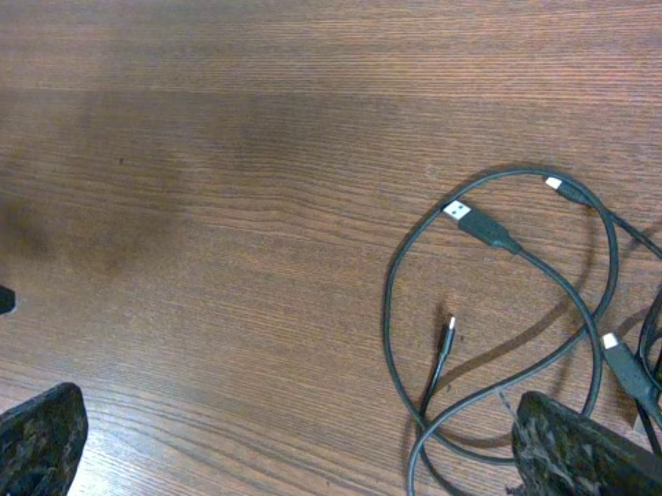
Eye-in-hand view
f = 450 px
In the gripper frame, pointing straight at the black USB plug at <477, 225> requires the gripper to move down.
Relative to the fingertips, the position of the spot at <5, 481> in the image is lower.
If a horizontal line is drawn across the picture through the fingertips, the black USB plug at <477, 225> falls above it.
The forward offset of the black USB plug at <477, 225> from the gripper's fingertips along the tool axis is 17.9 cm.
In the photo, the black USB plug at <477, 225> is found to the right of the gripper.
